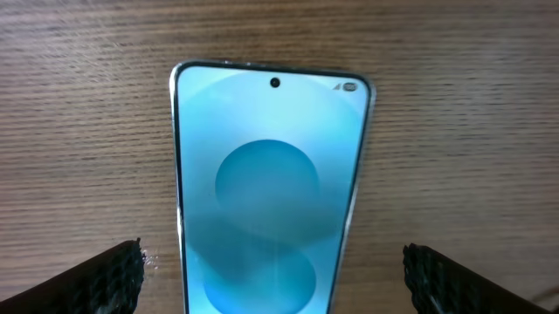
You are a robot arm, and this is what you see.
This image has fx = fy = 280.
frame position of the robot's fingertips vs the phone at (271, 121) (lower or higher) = lower
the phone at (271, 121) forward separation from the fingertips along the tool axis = 0.03 metres
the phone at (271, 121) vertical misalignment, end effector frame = up: 0.04 metres
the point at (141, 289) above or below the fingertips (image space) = below
